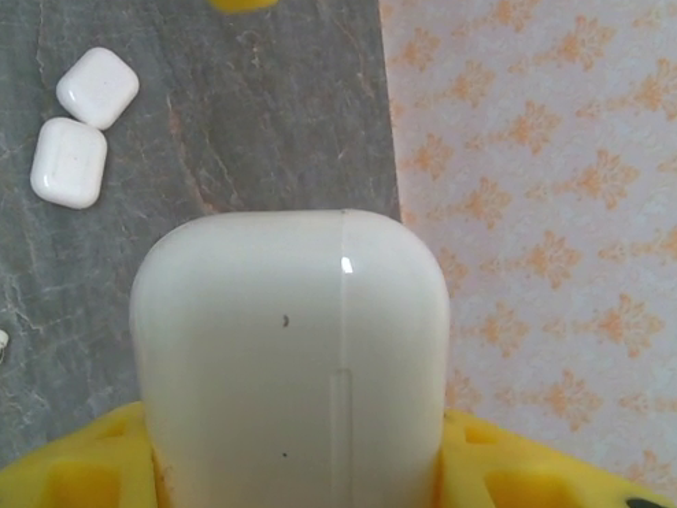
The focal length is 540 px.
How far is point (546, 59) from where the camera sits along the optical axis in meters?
0.578

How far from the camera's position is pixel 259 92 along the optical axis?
1.673 feet

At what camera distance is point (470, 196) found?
629 millimetres

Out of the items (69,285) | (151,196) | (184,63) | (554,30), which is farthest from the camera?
(554,30)

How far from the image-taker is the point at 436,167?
2.166 ft

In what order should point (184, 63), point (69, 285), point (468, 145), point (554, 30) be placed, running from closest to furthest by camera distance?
1. point (69, 285)
2. point (184, 63)
3. point (554, 30)
4. point (468, 145)

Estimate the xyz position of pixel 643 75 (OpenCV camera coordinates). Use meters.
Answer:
(0.289, -0.170, 0.518)

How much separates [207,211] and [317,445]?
1.298 feet

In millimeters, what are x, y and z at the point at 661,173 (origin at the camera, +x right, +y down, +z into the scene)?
(297, -75, 507)

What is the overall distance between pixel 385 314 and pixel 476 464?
0.026m

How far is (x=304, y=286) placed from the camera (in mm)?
65

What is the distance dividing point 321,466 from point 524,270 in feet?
1.818

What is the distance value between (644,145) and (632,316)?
0.162m

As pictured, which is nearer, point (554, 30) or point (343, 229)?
point (343, 229)

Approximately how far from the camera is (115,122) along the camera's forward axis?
394 mm

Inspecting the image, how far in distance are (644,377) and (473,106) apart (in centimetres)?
33.5

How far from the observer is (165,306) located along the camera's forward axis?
0.066m

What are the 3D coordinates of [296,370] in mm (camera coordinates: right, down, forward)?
(-5, 15, 67)

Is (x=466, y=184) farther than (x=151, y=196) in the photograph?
Yes

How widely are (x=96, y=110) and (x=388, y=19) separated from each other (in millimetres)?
473

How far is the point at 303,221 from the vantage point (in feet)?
0.230

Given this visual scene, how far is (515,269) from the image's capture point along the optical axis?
594mm

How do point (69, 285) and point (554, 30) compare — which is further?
point (554, 30)
